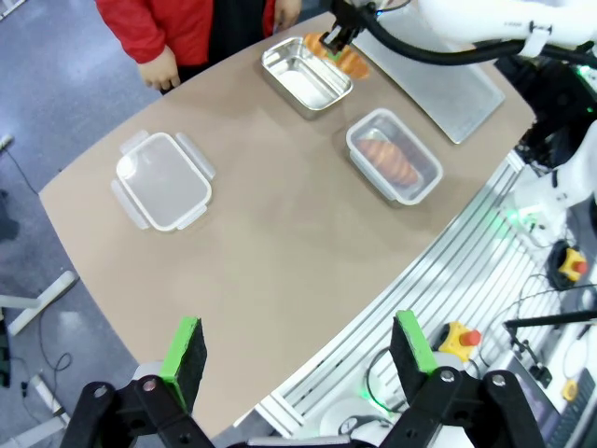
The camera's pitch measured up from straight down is 17°.
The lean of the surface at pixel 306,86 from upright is 90°.
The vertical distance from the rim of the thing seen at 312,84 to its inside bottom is 5.1 centimeters.
